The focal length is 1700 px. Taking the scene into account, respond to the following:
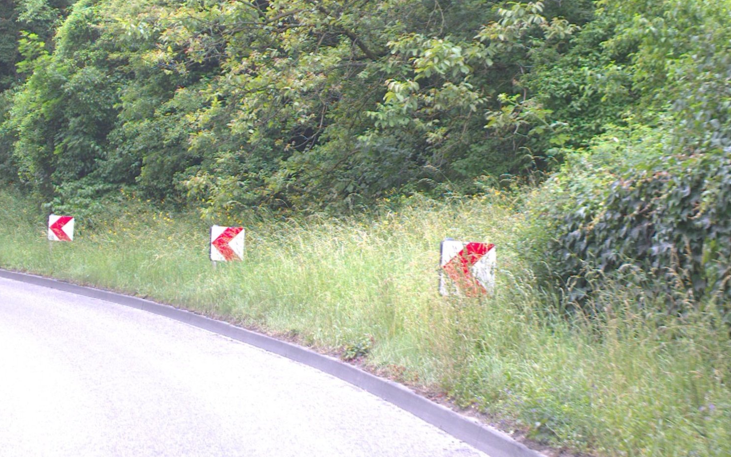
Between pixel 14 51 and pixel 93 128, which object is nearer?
pixel 93 128

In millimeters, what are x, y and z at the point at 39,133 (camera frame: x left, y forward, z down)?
(8407, 43684, -2425)

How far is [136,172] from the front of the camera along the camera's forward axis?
3825 cm

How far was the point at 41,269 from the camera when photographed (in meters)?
33.4

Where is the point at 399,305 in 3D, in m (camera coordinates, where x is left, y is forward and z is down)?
(-0.31, 15.61, 0.71)

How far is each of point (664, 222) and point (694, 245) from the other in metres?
0.54

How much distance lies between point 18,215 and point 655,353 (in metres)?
33.2

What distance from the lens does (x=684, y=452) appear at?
8435mm

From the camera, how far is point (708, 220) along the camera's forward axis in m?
11.1

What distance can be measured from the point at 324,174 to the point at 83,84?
11231 millimetres

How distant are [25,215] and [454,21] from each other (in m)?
18.1

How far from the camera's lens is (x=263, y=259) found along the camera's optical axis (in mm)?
20985

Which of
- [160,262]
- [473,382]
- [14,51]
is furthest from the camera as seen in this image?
[14,51]

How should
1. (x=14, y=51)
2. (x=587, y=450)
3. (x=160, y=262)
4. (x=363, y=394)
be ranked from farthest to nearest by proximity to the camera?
1. (x=14, y=51)
2. (x=160, y=262)
3. (x=363, y=394)
4. (x=587, y=450)

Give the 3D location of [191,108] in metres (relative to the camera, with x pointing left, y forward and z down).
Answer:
(3.36, 32.82, -2.31)

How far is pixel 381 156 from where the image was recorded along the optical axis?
27073mm

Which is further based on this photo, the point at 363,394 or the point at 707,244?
the point at 363,394

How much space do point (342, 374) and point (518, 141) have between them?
786cm

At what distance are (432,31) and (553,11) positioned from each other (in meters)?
4.25

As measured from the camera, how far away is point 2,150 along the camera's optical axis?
1908 inches

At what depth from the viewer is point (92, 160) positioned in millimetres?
39231

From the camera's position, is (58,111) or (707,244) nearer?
(707,244)

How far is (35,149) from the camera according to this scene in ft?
132
